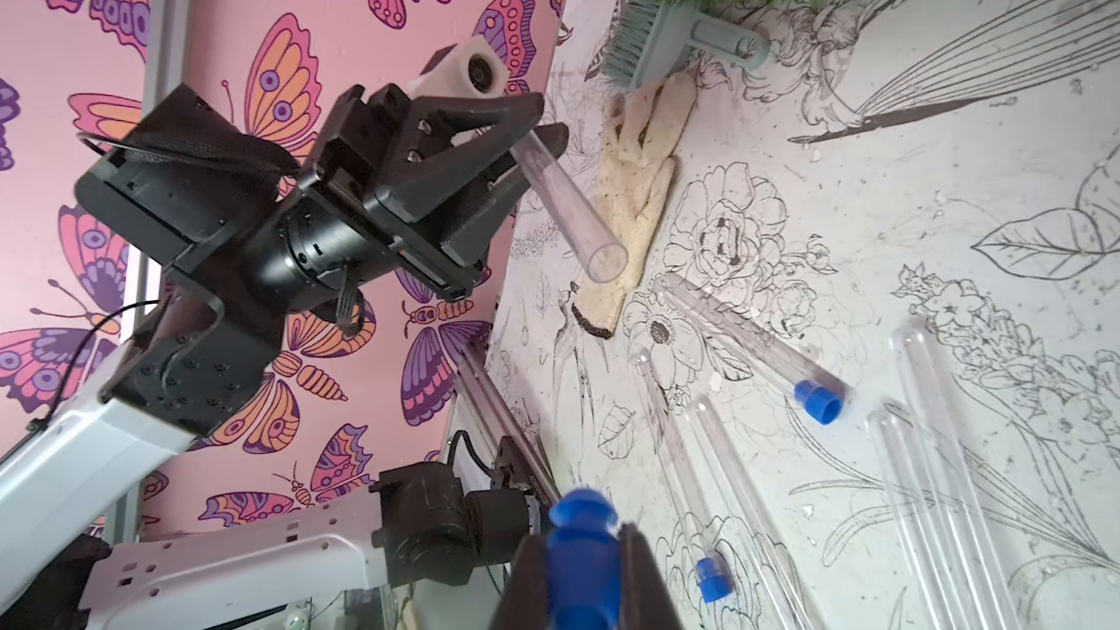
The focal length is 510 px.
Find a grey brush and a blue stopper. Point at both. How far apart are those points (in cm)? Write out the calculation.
Grey brush: at (661, 44), depth: about 41.8 cm
Blue stopper: at (578, 571), depth: about 8.4 cm
Difference in the image plane: about 22.8 cm
Depth difference = 41.8 - 8.4 = 33.4 cm
Straight-line distance = sqrt(difference in the image plane^2 + depth difference^2) = sqrt(22.8^2 + 33.4^2) = 40.4 cm
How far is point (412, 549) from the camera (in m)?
0.419
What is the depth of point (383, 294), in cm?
71.3
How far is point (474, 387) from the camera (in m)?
0.726
